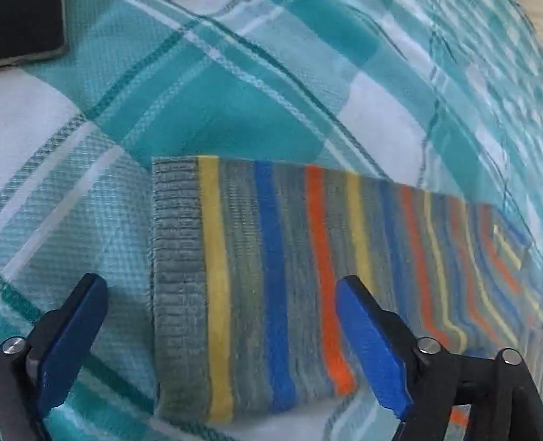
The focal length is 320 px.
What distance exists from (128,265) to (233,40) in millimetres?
132

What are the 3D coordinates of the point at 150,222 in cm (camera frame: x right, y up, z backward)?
(-4.6, -0.1, -11.9)

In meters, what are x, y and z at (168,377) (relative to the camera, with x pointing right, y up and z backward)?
(-0.035, -0.058, -0.104)

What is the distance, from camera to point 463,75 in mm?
379

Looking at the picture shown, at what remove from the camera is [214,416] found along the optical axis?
108mm

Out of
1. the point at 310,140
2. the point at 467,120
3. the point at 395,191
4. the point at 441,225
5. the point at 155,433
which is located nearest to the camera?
the point at 155,433

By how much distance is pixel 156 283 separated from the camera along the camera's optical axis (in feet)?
0.370

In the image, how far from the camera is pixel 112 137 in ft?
0.394

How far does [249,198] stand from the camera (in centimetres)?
13.8

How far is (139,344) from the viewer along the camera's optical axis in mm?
105

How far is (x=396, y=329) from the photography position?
0.085 m

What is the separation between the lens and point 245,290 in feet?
0.414

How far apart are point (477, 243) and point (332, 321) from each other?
19.7 centimetres

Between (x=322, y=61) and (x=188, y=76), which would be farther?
(x=322, y=61)

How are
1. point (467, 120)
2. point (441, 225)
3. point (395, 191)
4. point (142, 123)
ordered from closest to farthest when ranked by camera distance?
point (142, 123) < point (395, 191) < point (441, 225) < point (467, 120)

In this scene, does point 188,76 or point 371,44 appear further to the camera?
point 371,44

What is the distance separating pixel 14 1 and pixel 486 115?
52.2 centimetres

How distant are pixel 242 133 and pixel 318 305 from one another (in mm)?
86

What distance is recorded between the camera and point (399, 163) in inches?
8.18

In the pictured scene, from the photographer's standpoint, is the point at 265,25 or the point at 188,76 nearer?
the point at 188,76

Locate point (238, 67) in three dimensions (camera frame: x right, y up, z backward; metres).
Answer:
(-0.016, 0.080, -0.156)

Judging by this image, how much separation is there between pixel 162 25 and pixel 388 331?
0.172 meters

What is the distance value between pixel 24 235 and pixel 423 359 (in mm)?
132
